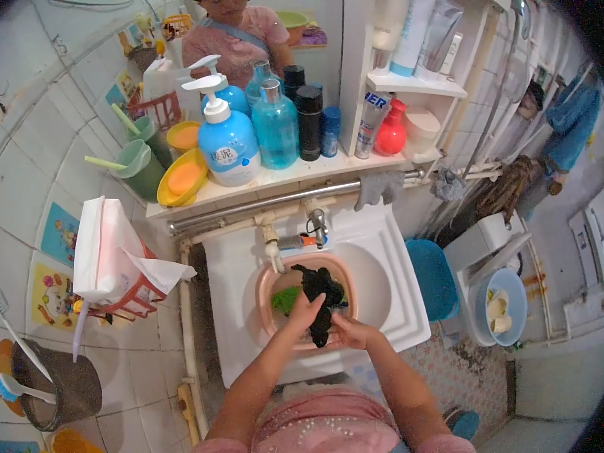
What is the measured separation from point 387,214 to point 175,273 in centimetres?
64.2

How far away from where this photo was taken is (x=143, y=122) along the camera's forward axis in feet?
1.053

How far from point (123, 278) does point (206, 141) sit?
0.219m

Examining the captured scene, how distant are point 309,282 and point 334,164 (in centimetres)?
26.4

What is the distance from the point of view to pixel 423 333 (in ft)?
1.857

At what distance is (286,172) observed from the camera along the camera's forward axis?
39.9 centimetres

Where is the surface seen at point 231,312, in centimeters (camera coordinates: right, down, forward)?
(-19.4, 23.8, 59.2)

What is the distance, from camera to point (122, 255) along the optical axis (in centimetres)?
17.7

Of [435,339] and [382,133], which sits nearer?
[382,133]

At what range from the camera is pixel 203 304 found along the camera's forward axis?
56.7cm

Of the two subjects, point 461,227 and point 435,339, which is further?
point 435,339

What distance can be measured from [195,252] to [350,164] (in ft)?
1.521

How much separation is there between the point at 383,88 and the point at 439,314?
4.468ft

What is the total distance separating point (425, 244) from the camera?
1125 mm

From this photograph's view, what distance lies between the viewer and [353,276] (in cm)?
66.9

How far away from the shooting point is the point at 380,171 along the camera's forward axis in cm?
46.8

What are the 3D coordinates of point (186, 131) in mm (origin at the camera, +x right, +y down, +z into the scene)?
(-233, -202, 411)

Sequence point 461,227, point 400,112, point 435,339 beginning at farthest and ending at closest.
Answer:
point 435,339 > point 461,227 > point 400,112

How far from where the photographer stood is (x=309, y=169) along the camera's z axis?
40.4 centimetres

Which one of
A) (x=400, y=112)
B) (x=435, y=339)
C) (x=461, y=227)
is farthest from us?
(x=435, y=339)

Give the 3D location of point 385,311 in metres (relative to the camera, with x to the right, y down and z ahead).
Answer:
(0.247, 0.244, 0.618)

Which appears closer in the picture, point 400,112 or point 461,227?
point 400,112

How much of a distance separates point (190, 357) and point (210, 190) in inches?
15.18
